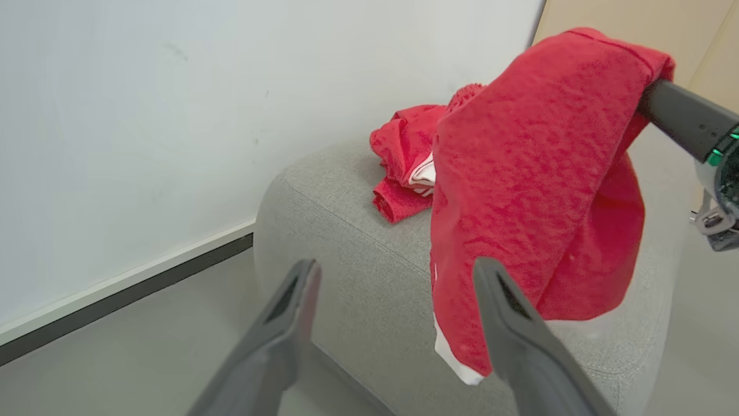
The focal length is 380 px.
<question>Quick one: the point at (468, 165) nearer the lens than the seat at (357, 254)?
(A) No (B) Yes</question>
<answer>B</answer>
<question>Checking: how far is the point at (5, 358) from my camera right now?
(A) 0.33 meters (B) 0.59 meters</question>
<answer>B</answer>
<question>Assess if the point at (335, 323) is at a larger distance from the camera than the point at (695, 360).
(A) No (B) Yes</question>
<answer>A</answer>
<question>Which is closer: the point at (496, 415), the point at (146, 144)?
(A) the point at (146, 144) (B) the point at (496, 415)</question>
<answer>B</answer>
<question>Camera-to-point at (318, 161) range?
(A) 0.58 meters (B) 0.99 meters</question>
<answer>A</answer>
<question>Distance from the seat at (357, 254) to the point at (496, 415)?
(A) 0.24 meters (B) 0.44 meters (C) 1.53 meters (D) 0.82 meters</question>
<answer>A</answer>
